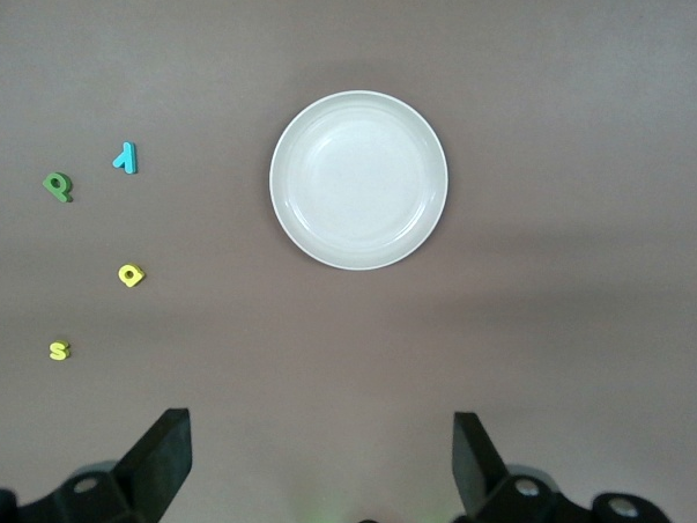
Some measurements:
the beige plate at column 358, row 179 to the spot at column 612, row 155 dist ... 0.295 m
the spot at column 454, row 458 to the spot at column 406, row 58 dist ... 0.447 m
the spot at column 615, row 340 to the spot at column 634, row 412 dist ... 0.114 m
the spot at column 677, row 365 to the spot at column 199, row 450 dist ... 0.654 m
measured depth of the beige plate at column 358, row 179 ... 0.518 m
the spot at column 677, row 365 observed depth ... 0.576 m
